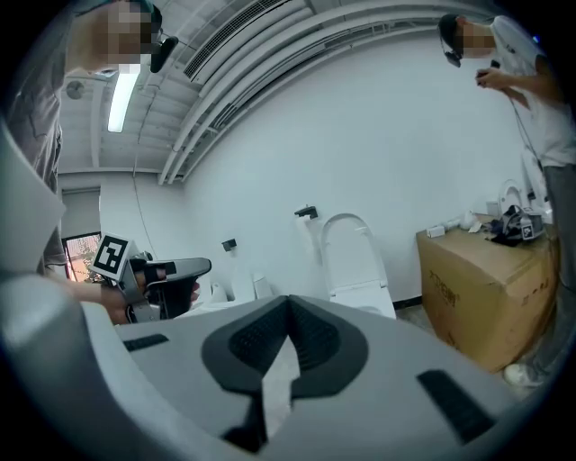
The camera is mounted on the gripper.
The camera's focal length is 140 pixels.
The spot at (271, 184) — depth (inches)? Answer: 53.4 in
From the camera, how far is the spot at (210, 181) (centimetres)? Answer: 187.6 cm
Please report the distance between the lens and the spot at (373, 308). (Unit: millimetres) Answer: 609 mm
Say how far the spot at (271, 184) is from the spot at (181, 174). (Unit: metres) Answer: 2.205 m
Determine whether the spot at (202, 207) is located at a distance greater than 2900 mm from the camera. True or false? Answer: false
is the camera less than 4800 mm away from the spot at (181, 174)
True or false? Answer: true
